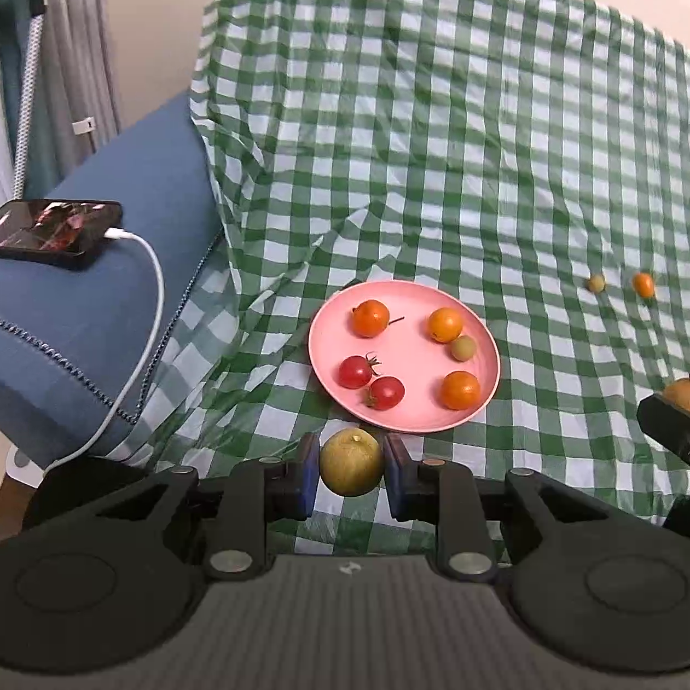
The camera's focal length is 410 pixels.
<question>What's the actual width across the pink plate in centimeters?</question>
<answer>20.0 cm</answer>
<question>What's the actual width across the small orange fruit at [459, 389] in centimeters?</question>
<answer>3.9 cm</answer>
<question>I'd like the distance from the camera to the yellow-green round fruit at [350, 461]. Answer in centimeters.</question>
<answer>12.4 cm</answer>
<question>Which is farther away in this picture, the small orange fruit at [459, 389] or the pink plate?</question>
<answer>the pink plate</answer>
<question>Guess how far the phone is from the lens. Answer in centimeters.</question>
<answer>26.7 cm</answer>
